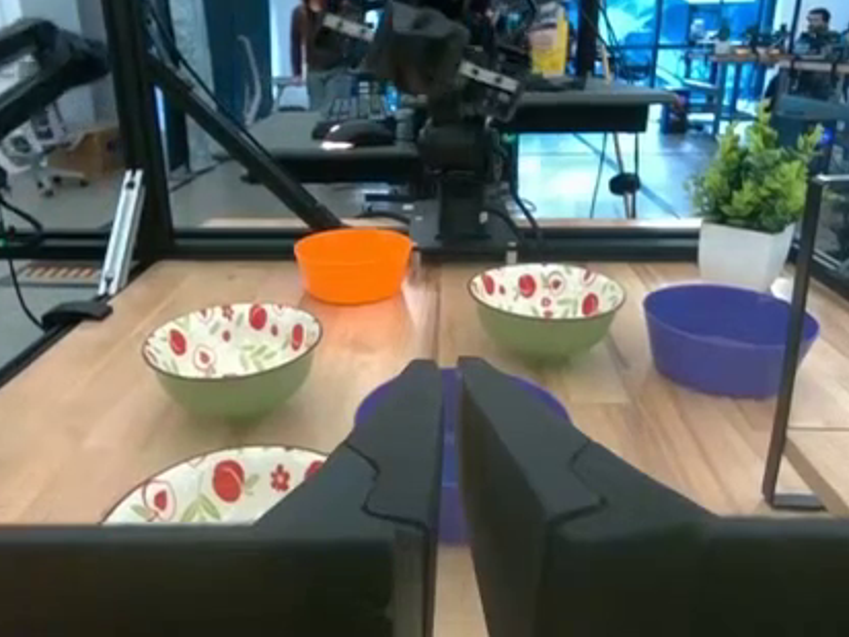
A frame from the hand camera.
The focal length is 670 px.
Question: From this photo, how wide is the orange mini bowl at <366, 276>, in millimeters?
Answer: 101 mm.

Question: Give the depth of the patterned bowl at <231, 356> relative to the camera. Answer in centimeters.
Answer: 48.9 cm.

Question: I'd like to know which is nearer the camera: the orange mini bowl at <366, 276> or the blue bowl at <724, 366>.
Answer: The blue bowl.

